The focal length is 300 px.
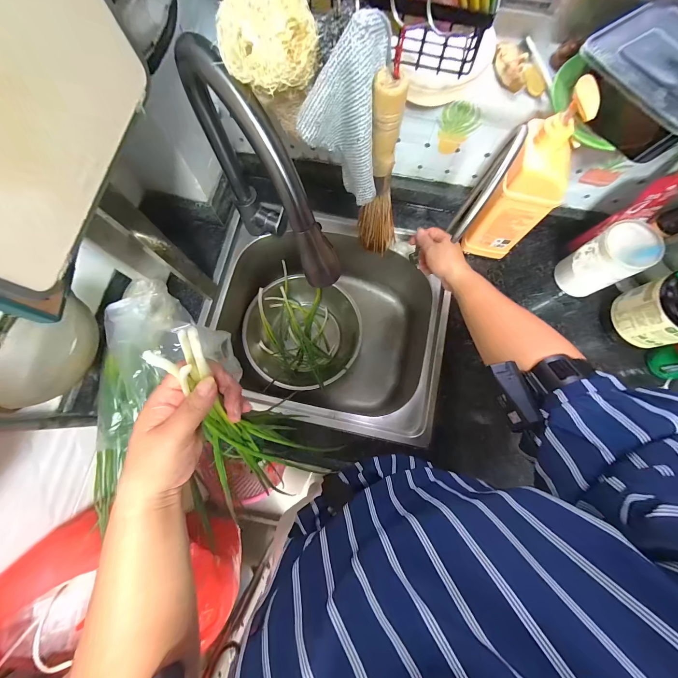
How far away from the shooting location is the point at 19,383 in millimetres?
402

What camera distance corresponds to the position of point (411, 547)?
206 millimetres

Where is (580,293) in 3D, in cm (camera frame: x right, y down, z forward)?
(45.7, -8.6, 57.0)

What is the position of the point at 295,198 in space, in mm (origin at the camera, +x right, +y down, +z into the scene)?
(-44, -142, 305)

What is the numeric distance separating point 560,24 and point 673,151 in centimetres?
24.0

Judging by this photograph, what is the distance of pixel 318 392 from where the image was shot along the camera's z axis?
65.2cm

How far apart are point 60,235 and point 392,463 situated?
40.9cm

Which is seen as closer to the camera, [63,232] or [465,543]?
[465,543]

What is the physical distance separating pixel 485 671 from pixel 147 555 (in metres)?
0.259

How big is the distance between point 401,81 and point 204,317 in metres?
0.476

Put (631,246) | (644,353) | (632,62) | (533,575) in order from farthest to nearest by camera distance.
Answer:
(644,353) > (631,246) > (632,62) > (533,575)

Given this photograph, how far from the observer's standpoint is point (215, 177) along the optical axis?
1.851ft

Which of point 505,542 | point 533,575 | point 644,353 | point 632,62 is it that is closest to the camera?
point 533,575

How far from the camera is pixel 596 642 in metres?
0.135

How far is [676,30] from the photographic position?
1.132 feet

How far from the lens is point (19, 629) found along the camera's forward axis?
1.493 feet

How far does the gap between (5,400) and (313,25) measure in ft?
1.773

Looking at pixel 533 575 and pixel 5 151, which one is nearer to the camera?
pixel 533 575

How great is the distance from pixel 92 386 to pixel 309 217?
0.487 meters

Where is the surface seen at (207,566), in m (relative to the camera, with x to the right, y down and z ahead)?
(-0.207, 0.359, 0.475)

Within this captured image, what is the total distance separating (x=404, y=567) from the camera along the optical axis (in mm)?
194

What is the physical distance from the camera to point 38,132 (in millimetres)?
212

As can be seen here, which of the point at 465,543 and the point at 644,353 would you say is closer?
the point at 465,543
